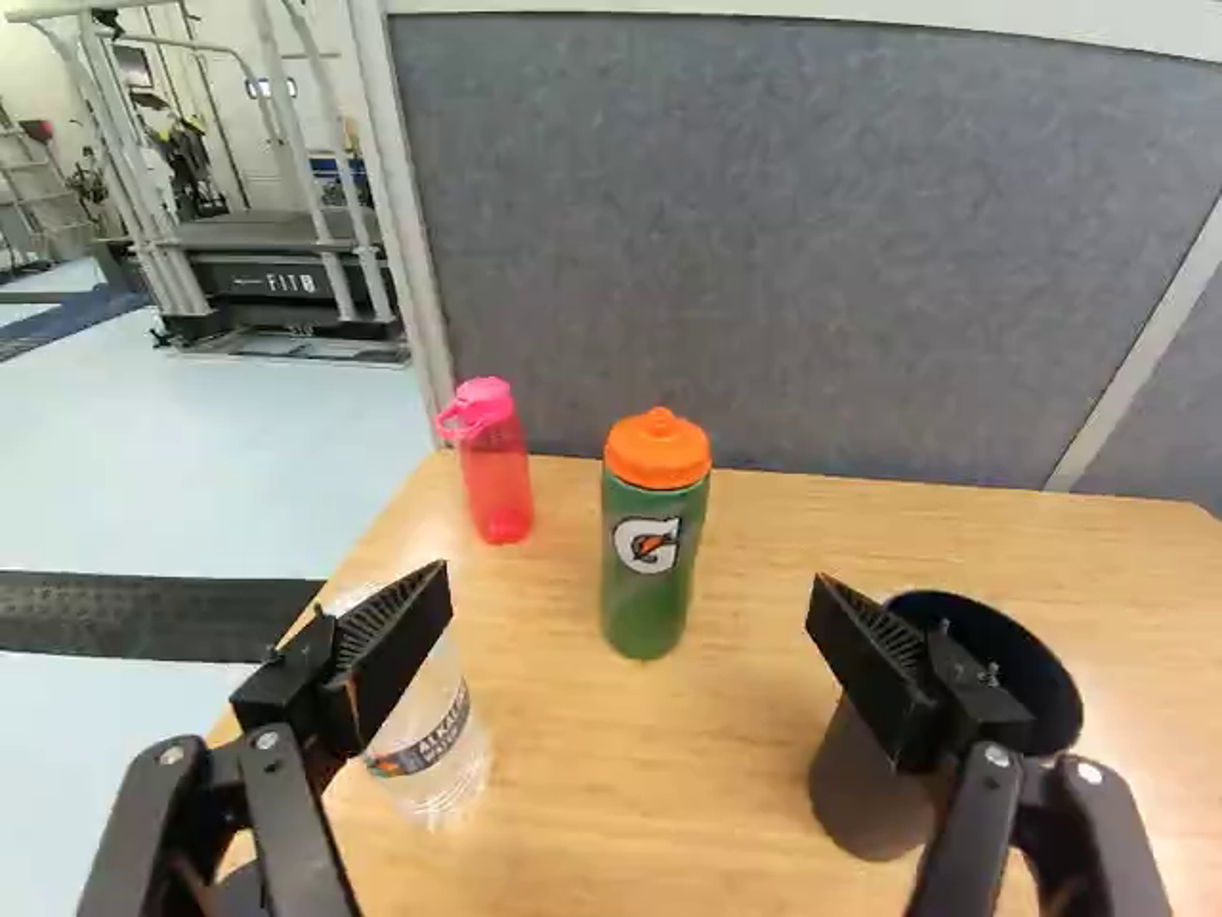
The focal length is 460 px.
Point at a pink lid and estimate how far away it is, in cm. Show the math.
Location: (485, 402)
Edges: (436, 425), (509, 386)
Apparent size = sqrt((509 - 436)^2 + (425 - 386)^2) = 83 px
Physical size ≈ 7.2 cm
Distance = focal length * physical size / apparent size = 460 * 7.2 / 83 = 39.9 cm
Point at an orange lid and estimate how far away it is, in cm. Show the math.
Location: (657, 453)
Edges: (604, 447), (707, 447)
Apparent size = 707 - 604 = 103 px
Physical size ≈ 6.5 cm
Distance = focal length * physical size / apparent size = 460 * 6.5 / 103 = 29.0 cm
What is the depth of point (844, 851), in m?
0.283
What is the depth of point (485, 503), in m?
0.460
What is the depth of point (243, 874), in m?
0.254
